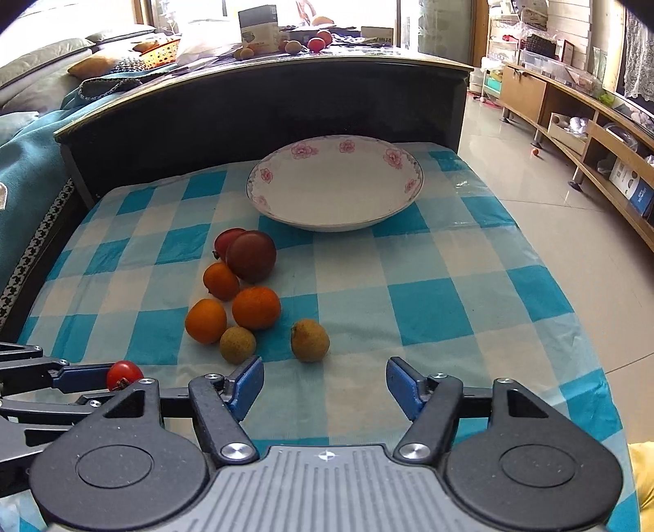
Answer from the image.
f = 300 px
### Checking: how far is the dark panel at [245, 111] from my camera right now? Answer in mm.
323mm

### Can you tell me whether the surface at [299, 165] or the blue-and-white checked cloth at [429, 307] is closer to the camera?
the blue-and-white checked cloth at [429, 307]

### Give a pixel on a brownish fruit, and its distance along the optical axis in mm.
[310, 341], 180mm

